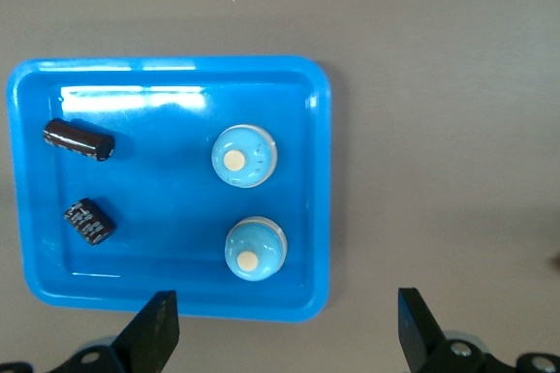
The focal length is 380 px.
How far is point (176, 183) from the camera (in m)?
0.404
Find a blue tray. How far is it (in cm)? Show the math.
Location: (165, 108)
Opposite edges: (16, 188), (328, 188)
Span in the image = 328 - 16 = 312 px
Real span ≈ 32.4 cm
Distance = focal length × real span / span in the image = 380 × 32.4 / 312 = 39.5 cm
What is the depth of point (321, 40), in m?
0.370
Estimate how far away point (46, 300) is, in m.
0.403
